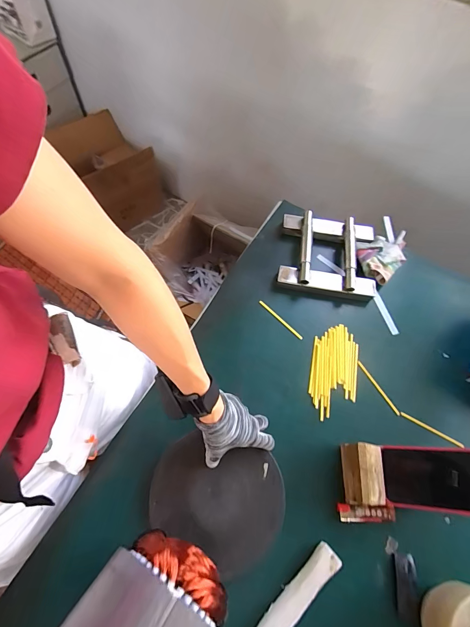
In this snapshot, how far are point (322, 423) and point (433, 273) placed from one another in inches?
17.65

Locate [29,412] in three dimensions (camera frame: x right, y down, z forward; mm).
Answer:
(-195, 94, 295)

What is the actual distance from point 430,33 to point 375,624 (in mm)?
1133

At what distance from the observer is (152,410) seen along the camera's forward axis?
20.31 inches

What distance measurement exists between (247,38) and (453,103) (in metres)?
0.691

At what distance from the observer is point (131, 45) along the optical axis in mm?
1158

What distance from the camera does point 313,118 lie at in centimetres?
106.8

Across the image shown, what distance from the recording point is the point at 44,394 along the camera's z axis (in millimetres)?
307

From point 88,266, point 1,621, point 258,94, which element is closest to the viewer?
point 88,266

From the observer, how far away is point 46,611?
0.382 metres

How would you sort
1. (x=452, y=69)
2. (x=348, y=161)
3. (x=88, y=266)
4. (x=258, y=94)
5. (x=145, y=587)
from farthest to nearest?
(x=258, y=94) → (x=348, y=161) → (x=452, y=69) → (x=145, y=587) → (x=88, y=266)

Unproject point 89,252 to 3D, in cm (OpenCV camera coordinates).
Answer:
(-12.0, -5.0, 25.5)

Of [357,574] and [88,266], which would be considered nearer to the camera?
[88,266]

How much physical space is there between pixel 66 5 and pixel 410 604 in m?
1.866

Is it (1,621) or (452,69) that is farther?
(452,69)

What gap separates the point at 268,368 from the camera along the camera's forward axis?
22.62 inches

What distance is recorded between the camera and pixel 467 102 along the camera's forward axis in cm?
78.9

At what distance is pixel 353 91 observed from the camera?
89.1cm

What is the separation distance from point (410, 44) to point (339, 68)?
193 mm

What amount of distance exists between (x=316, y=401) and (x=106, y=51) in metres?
1.491

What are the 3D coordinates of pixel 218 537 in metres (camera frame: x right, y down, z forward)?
(-0.022, 0.311, 0.432)

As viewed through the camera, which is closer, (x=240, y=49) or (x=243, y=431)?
(x=243, y=431)

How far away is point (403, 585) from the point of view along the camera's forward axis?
0.423 metres
